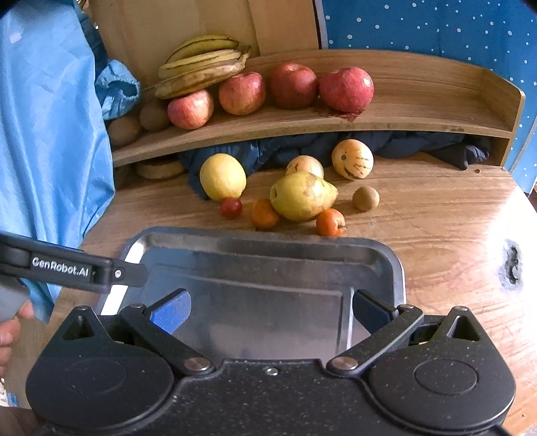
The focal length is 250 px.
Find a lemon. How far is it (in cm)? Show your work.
Pixel: (223, 176)
Edge pixels: (200, 180), (245, 172)
Span in pixels = √((245 − 200)² + (180 − 172)²) = 46 px
True span ≈ 5.4 cm
Distance from the camera = focal length × true span / span in pixels = 250 × 5.4 / 46 = 29.3 cm
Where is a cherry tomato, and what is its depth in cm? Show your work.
Pixel: (231, 207)
Edge pixels: (231, 197), (231, 219)
Span in pixels = 219 − 197 = 22 px
True span ≈ 2.5 cm
Distance from the camera = focal length × true span / span in pixels = 250 × 2.5 / 22 = 28.4 cm
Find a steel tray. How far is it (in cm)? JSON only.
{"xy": [396, 268], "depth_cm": 19.9}
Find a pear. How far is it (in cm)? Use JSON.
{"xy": [302, 196], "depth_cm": 22.8}
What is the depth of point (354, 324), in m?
0.19
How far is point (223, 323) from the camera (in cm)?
21.1
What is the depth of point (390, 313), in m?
0.09
